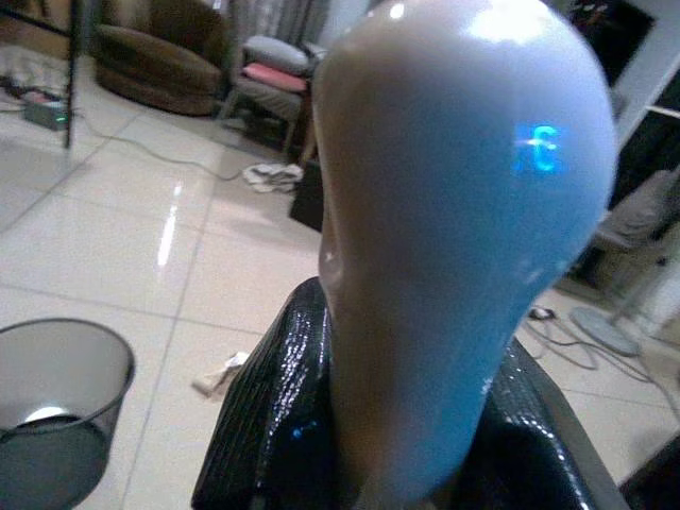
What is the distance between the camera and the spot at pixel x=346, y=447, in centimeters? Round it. 6 cm.
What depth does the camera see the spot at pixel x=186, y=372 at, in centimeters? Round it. 102 cm.
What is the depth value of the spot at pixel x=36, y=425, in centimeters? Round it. 76 cm.
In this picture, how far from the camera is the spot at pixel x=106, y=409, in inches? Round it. 26 in.
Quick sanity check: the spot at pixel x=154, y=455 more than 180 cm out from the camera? No.
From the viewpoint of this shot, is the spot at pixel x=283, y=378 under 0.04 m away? No.
